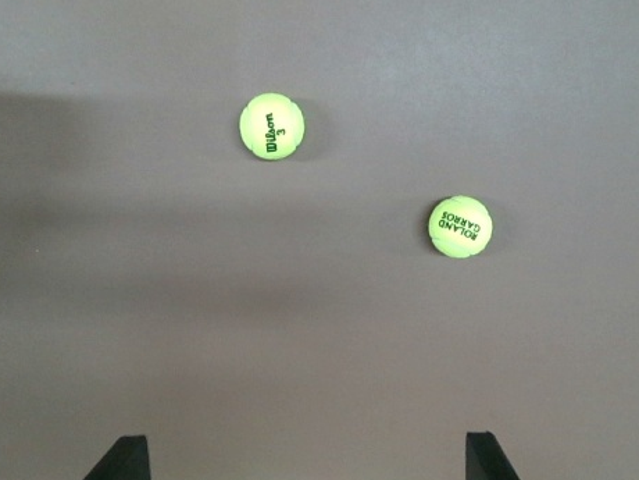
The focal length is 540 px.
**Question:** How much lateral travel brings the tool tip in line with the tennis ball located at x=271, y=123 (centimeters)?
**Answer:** left: 5.9

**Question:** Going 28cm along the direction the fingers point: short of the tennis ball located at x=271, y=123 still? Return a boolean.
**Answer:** true

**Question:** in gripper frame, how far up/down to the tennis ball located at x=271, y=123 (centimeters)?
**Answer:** up: 14.0

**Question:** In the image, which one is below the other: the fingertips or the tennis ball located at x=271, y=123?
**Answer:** the fingertips

